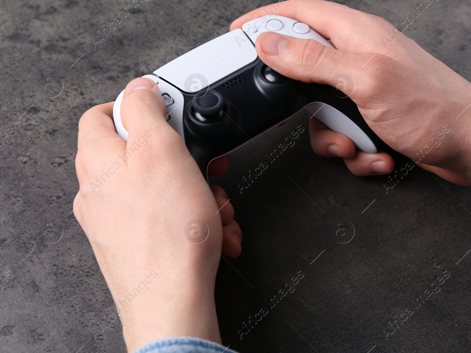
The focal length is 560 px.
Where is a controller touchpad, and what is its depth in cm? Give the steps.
Position in the image: (210, 61)
Edge pixels: (167, 80), (252, 44)
Size in the image = sqrt((252 - 167)^2 + (80 - 44)^2) = 92 px
Physical size ≈ 5.6 cm
Distance = focal length * physical size / size in the image = 560 * 5.6 / 92 = 34.1 cm
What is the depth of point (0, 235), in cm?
34.8
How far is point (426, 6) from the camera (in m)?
0.460
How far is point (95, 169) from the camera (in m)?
0.296
